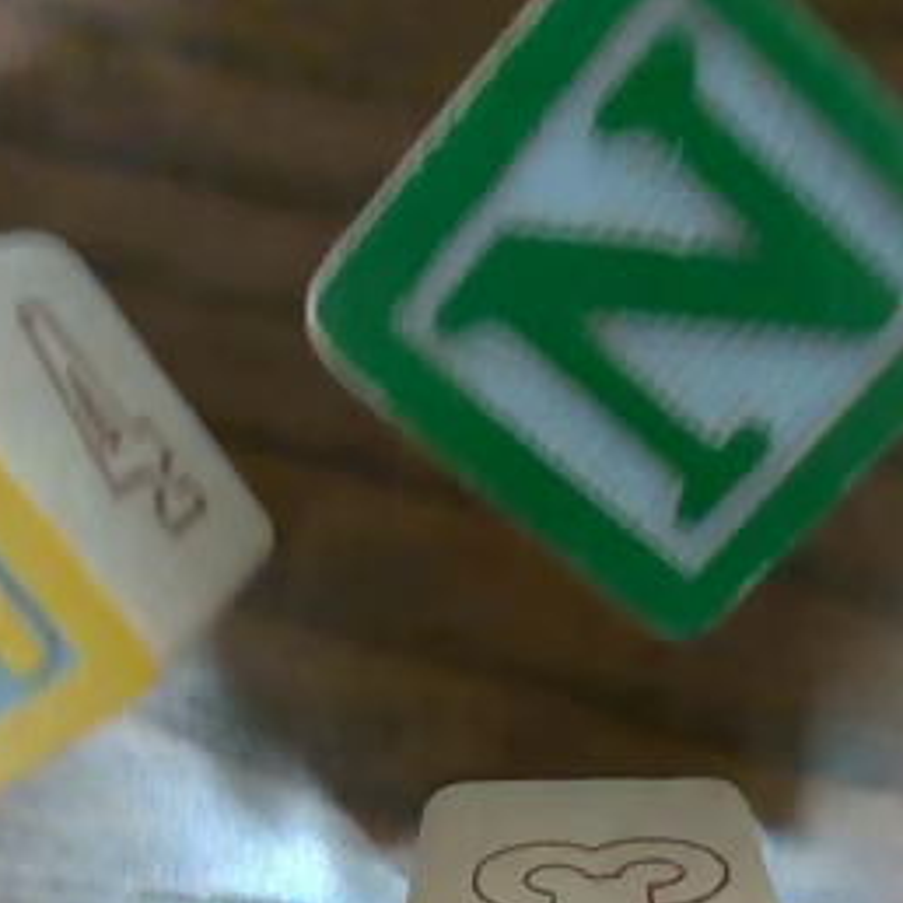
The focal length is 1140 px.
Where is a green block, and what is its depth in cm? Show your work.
Pixel: (666, 281)
Edges: (490, 499), (851, 58)
Size in pixels = √((851 - 490)² + (499 - 58)²) = 570 px
Real size ≈ 3.0 cm
Depth = focal length × real size / size in pixels = 1140 × 3.0 / 570 = 6.0 cm
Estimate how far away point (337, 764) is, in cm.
10.4
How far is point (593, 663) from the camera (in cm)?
10.2
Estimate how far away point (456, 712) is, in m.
0.103
